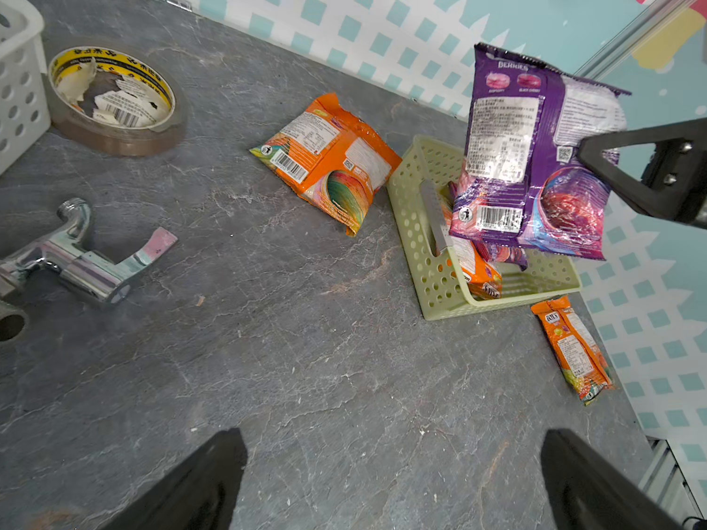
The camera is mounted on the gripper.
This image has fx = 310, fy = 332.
As a diptych made by cutting this image in two, which panel shows the purple bag @ (531, 200), left or right?
a. right
b. left
Answer:
a
Suppose the image is cut down the middle and the two halves trade places. Would the tape roll then sit in the left-hand half?
a. no
b. yes
Answer:
a
If the tape roll were dragged vertically to the bottom of the photo, would the bottom-right quarter contain it?
a. no
b. yes
Answer:
a
